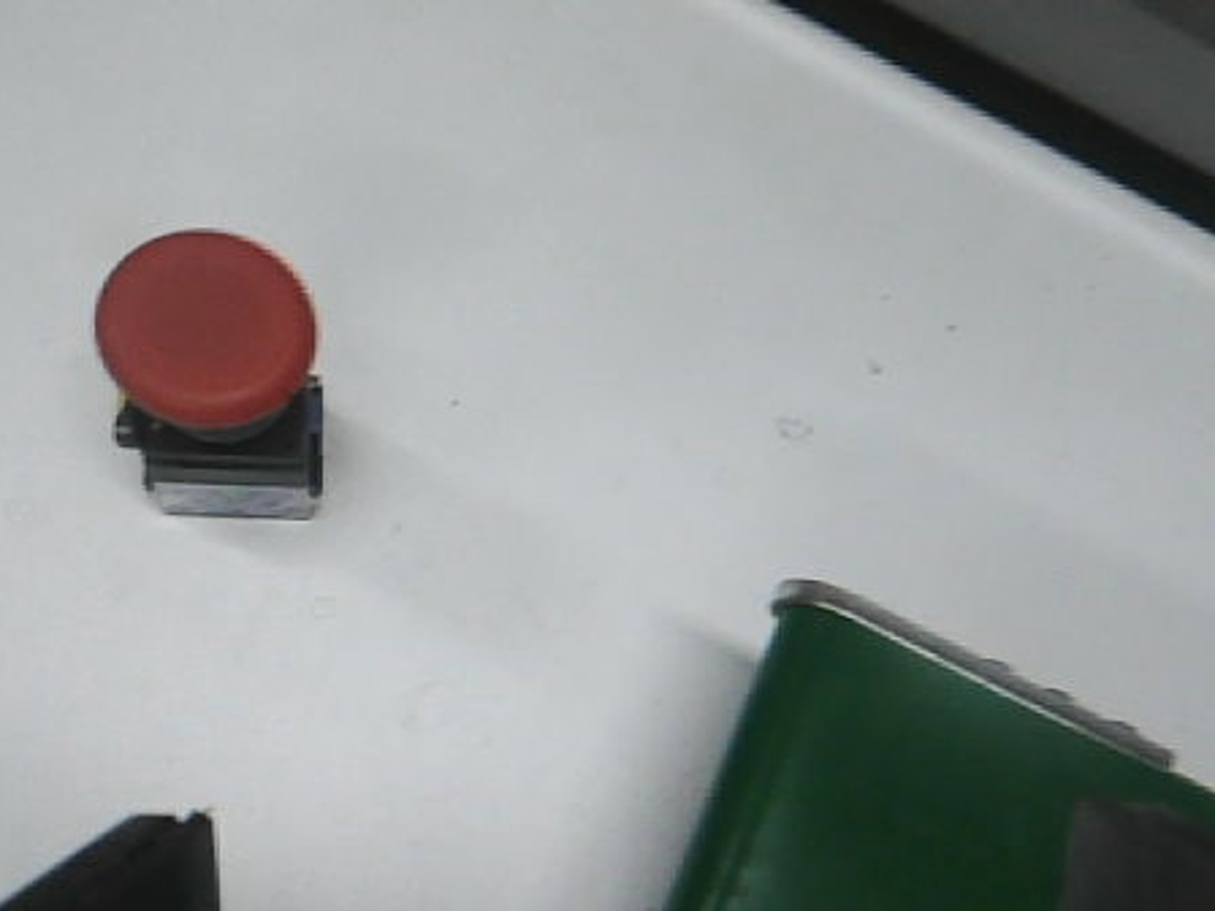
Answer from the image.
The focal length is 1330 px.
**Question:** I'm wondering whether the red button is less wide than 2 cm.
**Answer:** No.

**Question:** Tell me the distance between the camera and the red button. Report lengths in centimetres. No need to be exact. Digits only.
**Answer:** 24

